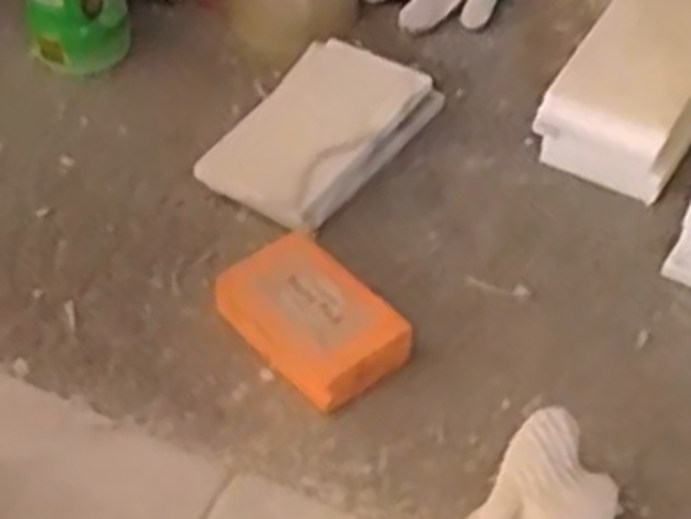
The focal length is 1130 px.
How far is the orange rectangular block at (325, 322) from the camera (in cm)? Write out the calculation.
Edges: (249, 255), (377, 383)
Actual size ≈ 9.5 cm
Size in pixels = sqrt((377 - 249)^2 + (383 - 255)^2) = 181 px
Depth = focal length * actual size / size in pixels = 1130 * 9.5 / 181 = 59.3 cm
